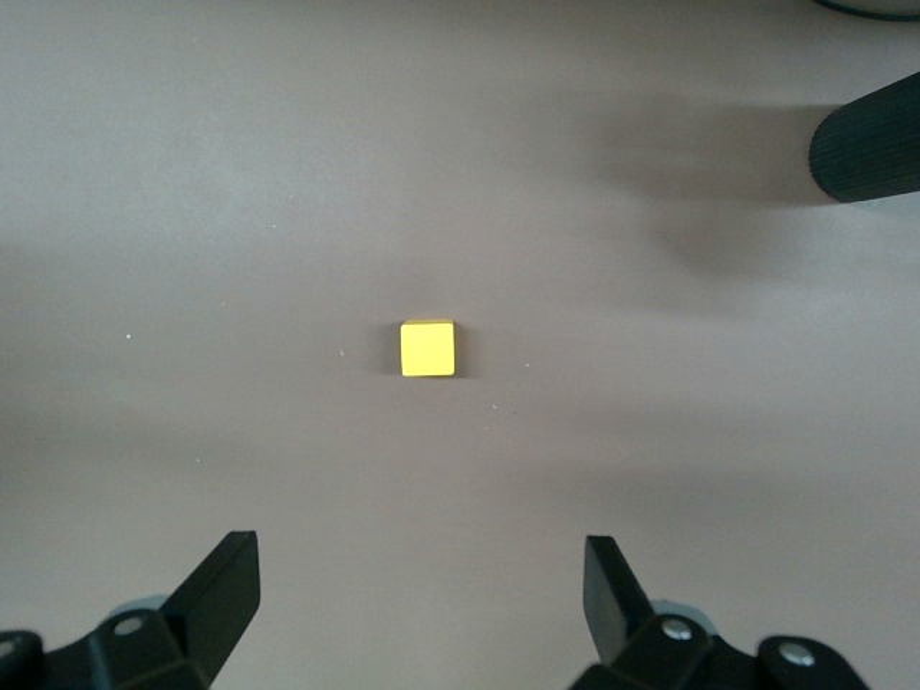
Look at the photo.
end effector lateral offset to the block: 0.8in left.
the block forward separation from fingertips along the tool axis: 14.4in.
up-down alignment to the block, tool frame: 0.9in up.
